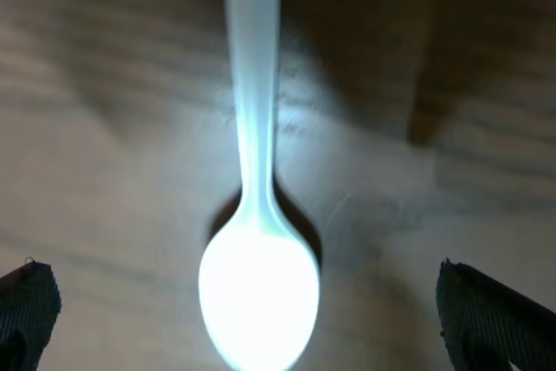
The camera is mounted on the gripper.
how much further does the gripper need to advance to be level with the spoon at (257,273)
0.033 m.
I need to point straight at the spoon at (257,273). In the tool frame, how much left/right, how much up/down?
Right by 0.006 m and down by 0.028 m.
